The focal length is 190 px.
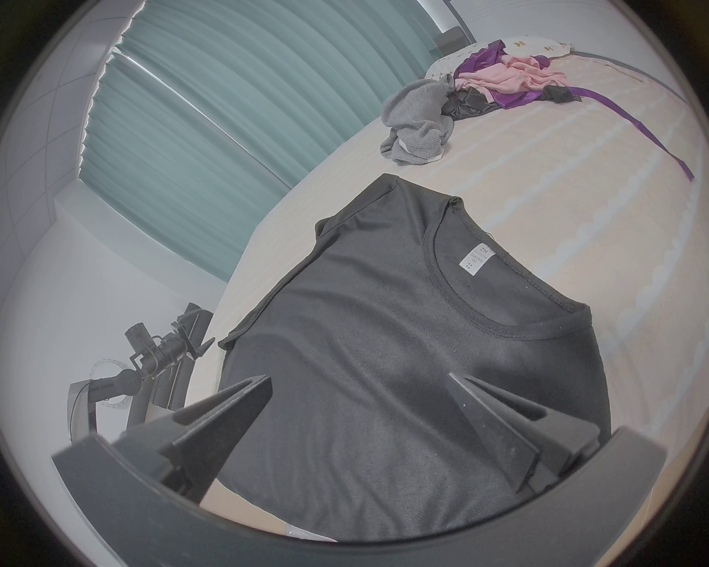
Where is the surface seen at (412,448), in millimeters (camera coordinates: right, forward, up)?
(44, 113, -124)

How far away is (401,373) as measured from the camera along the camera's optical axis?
154 millimetres

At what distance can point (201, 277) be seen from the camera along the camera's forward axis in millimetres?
2032

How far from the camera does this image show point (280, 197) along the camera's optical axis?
1.553 metres

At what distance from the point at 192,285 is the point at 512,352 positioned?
109.27 inches

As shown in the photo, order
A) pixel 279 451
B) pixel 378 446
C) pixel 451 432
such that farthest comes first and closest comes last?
pixel 279 451
pixel 378 446
pixel 451 432

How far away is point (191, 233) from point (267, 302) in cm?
216.5

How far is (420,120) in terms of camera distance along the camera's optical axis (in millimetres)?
263

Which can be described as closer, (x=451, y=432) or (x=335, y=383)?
(x=451, y=432)

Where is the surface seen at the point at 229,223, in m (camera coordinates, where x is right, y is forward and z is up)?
(-1.284, 1.696, 0.609)

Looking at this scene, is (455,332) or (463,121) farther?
(463,121)

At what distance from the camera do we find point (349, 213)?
0.327 m

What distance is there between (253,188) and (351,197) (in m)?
1.518

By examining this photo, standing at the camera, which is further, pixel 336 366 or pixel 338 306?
pixel 338 306

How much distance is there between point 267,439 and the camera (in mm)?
203

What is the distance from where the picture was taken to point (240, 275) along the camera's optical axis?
2.657 feet

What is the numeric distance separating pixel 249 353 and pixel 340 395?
0.269 m

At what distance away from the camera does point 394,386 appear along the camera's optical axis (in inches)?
5.93

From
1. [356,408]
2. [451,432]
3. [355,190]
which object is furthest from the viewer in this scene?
[355,190]

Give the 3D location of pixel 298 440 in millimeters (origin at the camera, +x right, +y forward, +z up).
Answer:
(-64, 175, -180)

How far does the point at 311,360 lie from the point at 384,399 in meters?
0.114

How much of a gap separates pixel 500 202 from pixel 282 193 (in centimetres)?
172.2

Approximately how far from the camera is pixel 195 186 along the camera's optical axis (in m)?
1.354
